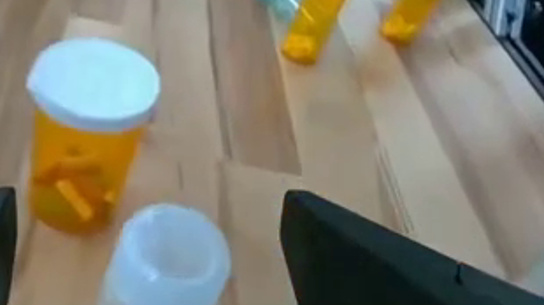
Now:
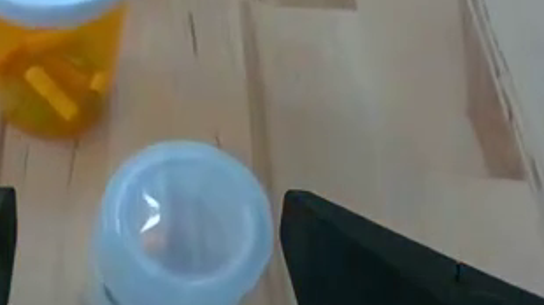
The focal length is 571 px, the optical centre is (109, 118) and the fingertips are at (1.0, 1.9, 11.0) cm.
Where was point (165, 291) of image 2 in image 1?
[162, 290]
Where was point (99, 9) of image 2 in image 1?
[125, 127]
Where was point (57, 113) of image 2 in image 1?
[77, 213]
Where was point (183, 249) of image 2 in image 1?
[173, 262]
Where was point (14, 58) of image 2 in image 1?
[50, 173]
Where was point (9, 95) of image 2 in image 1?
[42, 198]
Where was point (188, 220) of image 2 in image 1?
[176, 247]
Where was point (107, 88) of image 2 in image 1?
[116, 203]
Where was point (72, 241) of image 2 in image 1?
out of view
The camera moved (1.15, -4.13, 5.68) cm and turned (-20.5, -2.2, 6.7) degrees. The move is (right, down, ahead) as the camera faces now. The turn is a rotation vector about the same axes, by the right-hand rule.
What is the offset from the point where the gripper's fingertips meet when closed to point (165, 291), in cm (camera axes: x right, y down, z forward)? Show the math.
In image 1: (162, 290)
Lens distortion: small
Without the rotation = (162, 290) rotated by (20.5, 2.2, -6.7) degrees = (189, 73)
Disparity in y = 73 - 291 = -218 px
Pixels from centre = 73 - 118 = -45 px
Depth = (focal length · move down - pixels from centre · move ahead) / disparity = (571 · (-4.13) - (-45) · 5.68) / (-218) = (-2358.23 - (-255.6)) / (-218) = -2102.63 / (-218) = 9.6 cm
Right of the camera = (x - centre x) · depth / focal length = (165 - 109) · 9.6 / 571 = 0.9 cm
Down from the camera = (y - centre y) · depth / focal length = (291 - 118) · 9.6 / 571 = 2.9 cm
Offset = (right, down, depth) - fingertips = (0.9, 2.9, 9.6) - (1.0, 1.9, 11.0) = (-0.1, 1.0, -1.4) cm
If I closed now, would that point be between the fingertips? yes
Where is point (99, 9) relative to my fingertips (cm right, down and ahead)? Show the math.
In image 1: (125, 127)
Lens distortion: small
Without the rotation = (125, 127) rotated by (20.5, 2.2, -6.7) degrees = (137, -88)
Disparity in y = -88 - 9 = -97 px
Pixels from centre = -88 - 118 = -206 px
Depth = (focal length · move down - pixels from centre · move ahead) / disparity = (571 · (-4.13) - (-206) · 5.68) / (-97) = (-2358.23 - (-1170.08)) / (-97) = -1188.15 / (-97) = 12.2 cm
Right of the camera = (x - centre x) · depth / focal length = (99 - 109) · 12.2 / 571 = -0.2 cm
Down from the camera = (y - centre y) · depth / focal length = (9 - 118) · 12.2 / 571 = -2.3 cm
Offset = (right, down, depth) - fingertips = (-0.2, -2.3, 12.2) - (1.0, 1.9, 11.0) = (-1.2, -4.2, 1.2) cm
If I closed now, would that point be between the fingertips? no
